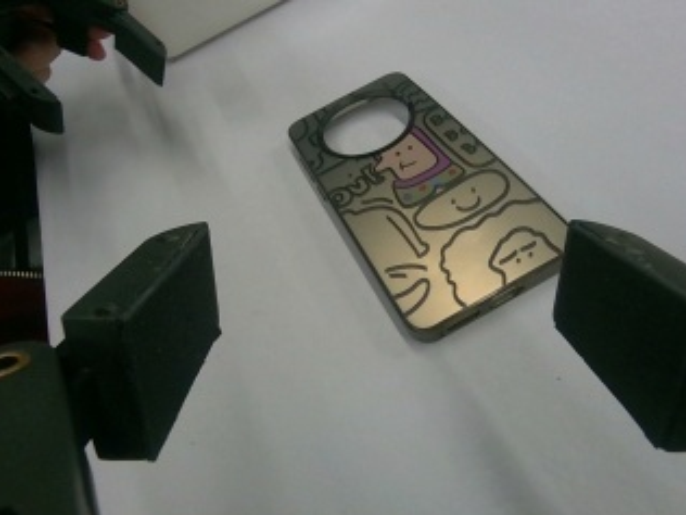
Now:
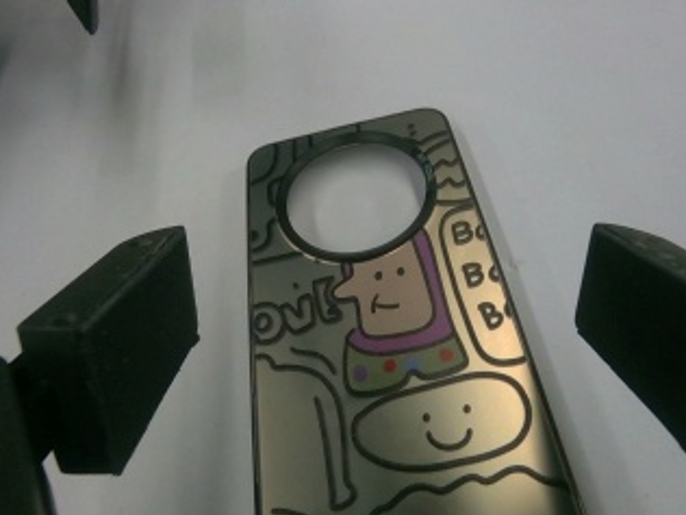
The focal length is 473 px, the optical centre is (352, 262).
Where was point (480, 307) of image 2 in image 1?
[462, 146]
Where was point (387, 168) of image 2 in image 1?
[377, 113]
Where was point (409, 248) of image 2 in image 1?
[410, 136]
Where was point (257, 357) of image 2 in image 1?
[342, 213]
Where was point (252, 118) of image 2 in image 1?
[275, 117]
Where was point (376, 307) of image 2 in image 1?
[403, 167]
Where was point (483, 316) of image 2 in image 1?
[464, 149]
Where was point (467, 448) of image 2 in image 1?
[481, 205]
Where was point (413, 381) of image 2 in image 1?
[439, 189]
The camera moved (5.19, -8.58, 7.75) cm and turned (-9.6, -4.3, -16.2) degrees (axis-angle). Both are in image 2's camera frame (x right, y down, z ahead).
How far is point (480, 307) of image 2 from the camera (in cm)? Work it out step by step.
In image 1: (462, 146)
Lens distortion: small
Without the rotation = (462, 146) rotated by (9.6, 4.3, 16.2) degrees = (549, 99)
Shift in y = 99 - 307 = -208 px
Pixels from centre = 99 - 262 = -163 px
Depth = (focal length * move down - pixels from centre * move ahead) / shift = (473 * (-8.58) - (-163) * 7.75) / (-208) = (-4058.34 - (-1263.25)) / (-208) = -2795.09 / (-208) = 13.4 cm
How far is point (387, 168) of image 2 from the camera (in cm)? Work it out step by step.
In image 1: (377, 113)
Lens distortion: small
Without the rotation = (377, 113) rotated by (9.6, 4.3, 16.2) degrees = (471, 39)
Shift in y = 39 - 168 = -129 px
Pixels from centre = 39 - 262 = -223 px
Depth = (focal length * move down - pixels from centre * move ahead) / shift = (473 * (-8.58) - (-223) * 7.75) / (-129) = (-4058.34 - (-1728.25)) / (-129) = -2330.09 / (-129) = 18.1 cm
